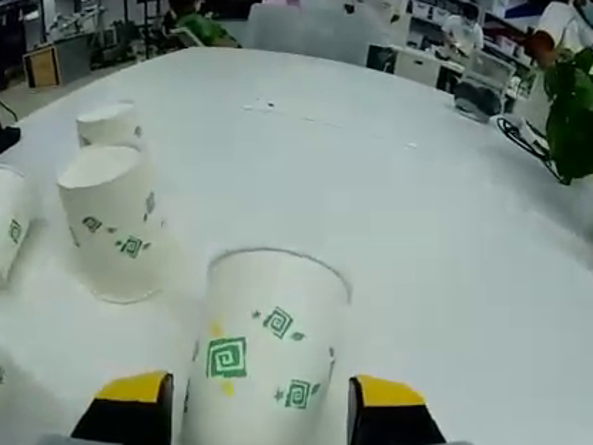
Depth of the surface at x=225, y=2 from the viewer? Reply in plain English.
Answer:
The camera sees the surface at x=225, y=2 at a depth of 365.3 cm.
What depth does the camera see the surface at x=136, y=10 at? Reply in plain English.
Answer:
The z-distance from the camera to the surface at x=136, y=10 is 331.4 cm.
Quick one: the surface at x=422, y=311 or the surface at x=39, y=120, which is farther out from the camera? Reply in plain English.
Answer:
Measured from the camera, the farther of the surface at x=39, y=120 and the surface at x=422, y=311 is the surface at x=39, y=120.
Under 10 cm from the camera, the surface at x=499, y=298?
Answer:
No
Between the surface at x=499, y=298 and the surface at x=422, y=311, what's the distance? Reply in plain English.
Answer:
The surface at x=499, y=298 and the surface at x=422, y=311 sit about 9.0 cm from each other.
Could you work out the distance between the surface at x=225, y=2 and the surface at x=70, y=391? Reply in plain English.
Answer:
The actual distance between the surface at x=225, y=2 and the surface at x=70, y=391 is close to 507.2 cm.
From the camera, how far is the surface at x=260, y=150? Reply in plain English.
Answer:
The distance from the camera to the surface at x=260, y=150 comes out to 34.2 cm.
distance from camera to the surface at x=70, y=391? Reply in plain English.
Answer:
In camera coordinates, the surface at x=70, y=391 has a depth of 11.3 cm.
